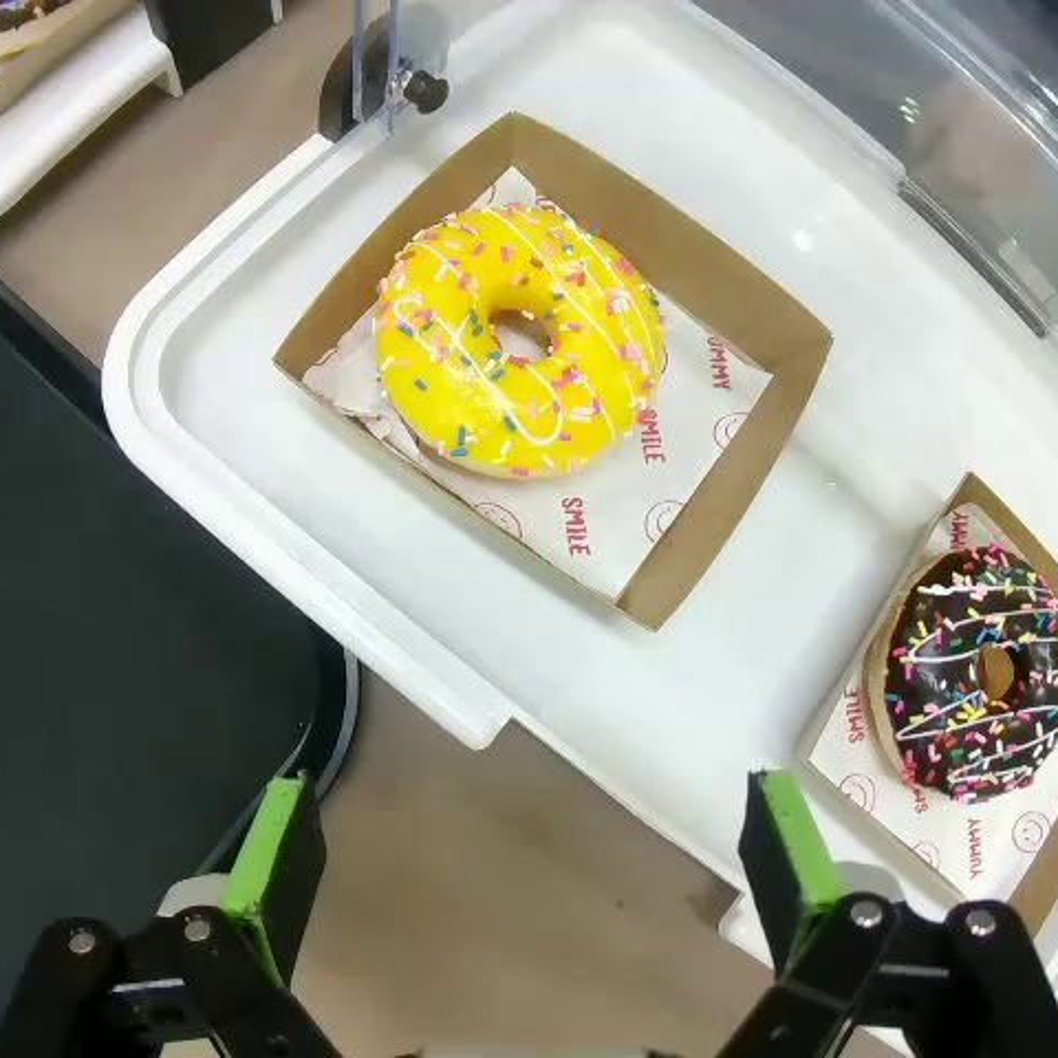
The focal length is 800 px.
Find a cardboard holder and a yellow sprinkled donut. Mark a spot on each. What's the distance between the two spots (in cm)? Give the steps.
Cardboard holder: pixel (737, 303), depth ≈ 26.6 cm
Yellow sprinkled donut: pixel (497, 413), depth ≈ 22.9 cm
Difference in the image plane ≈ 9.8 cm
Depth difference = 26.6 − 22.9 = 3.7 cm
Straight-line distance = √(difference in the image plane² + depth difference²) = √(9.8² + 3.7²) = 10.5 cm
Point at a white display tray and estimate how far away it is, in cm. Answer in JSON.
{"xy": [937, 386], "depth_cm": 29.7}
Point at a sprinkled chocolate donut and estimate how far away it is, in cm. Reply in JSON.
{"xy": [973, 693], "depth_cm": 23.5}
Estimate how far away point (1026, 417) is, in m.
0.305
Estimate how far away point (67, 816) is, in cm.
22.7
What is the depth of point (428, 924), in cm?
23.9
